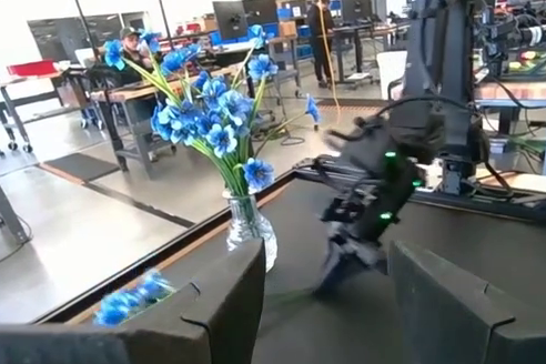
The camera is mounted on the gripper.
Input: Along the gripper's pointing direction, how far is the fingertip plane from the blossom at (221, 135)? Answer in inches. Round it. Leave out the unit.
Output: 11
